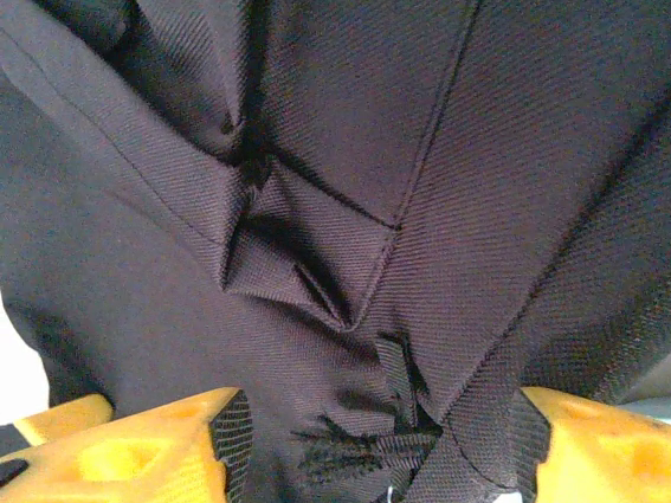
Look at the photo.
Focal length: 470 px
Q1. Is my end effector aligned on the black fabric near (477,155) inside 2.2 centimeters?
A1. No

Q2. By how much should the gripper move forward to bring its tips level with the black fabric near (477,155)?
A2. 0.030 meters

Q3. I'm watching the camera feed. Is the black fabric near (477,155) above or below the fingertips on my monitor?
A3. Above

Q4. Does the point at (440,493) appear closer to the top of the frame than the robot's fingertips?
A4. No

